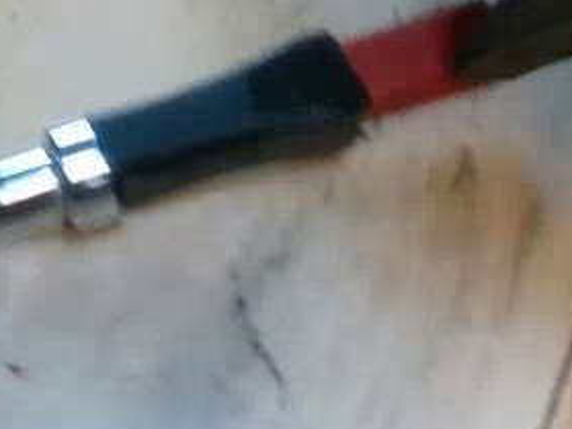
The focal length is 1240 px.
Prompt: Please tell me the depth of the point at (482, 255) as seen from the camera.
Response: About 13.3 inches

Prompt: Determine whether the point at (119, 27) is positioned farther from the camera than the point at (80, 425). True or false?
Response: True

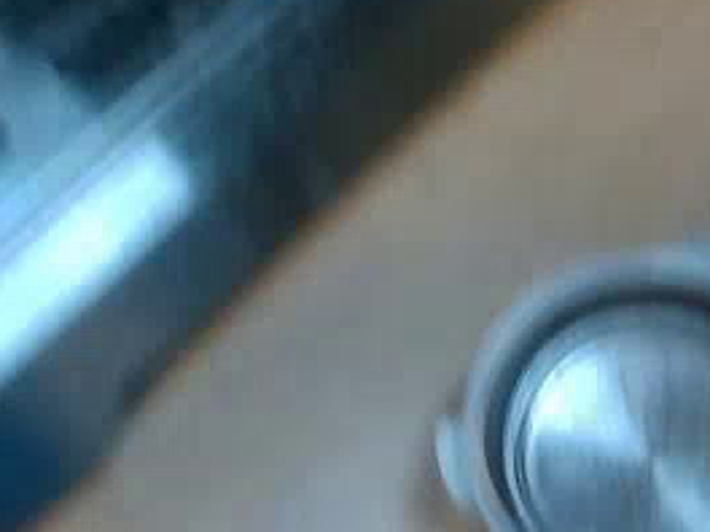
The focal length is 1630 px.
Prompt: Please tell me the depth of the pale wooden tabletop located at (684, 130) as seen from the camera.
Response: About 12.5 inches

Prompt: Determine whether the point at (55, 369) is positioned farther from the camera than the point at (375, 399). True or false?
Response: False

